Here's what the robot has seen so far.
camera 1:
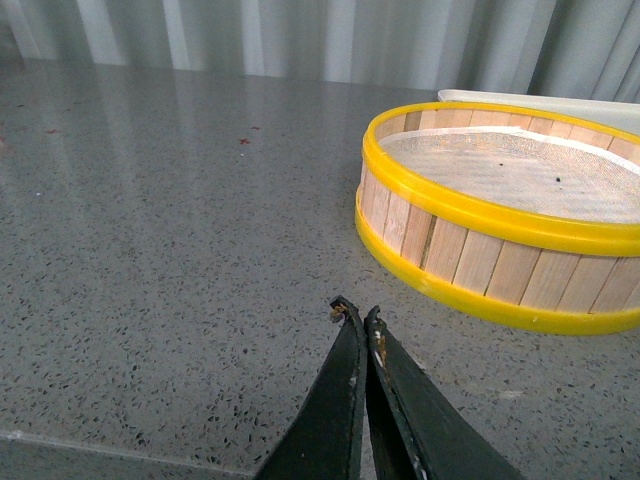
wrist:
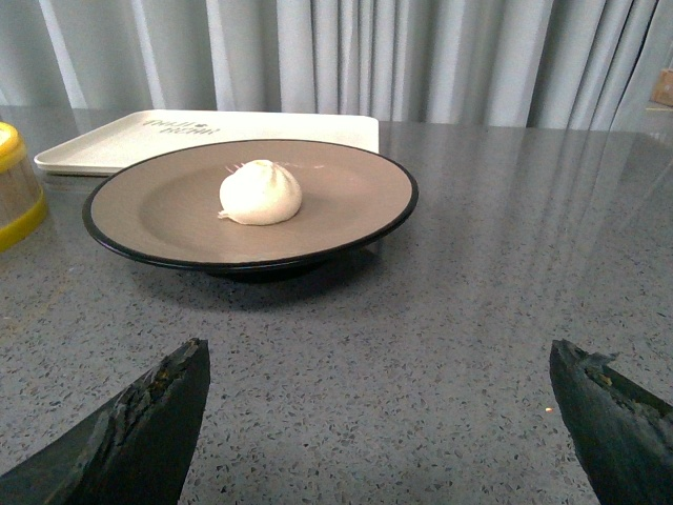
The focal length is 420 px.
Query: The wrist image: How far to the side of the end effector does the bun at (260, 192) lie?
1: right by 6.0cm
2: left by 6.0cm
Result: 2
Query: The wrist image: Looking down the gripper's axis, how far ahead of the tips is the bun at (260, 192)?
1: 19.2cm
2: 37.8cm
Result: 1
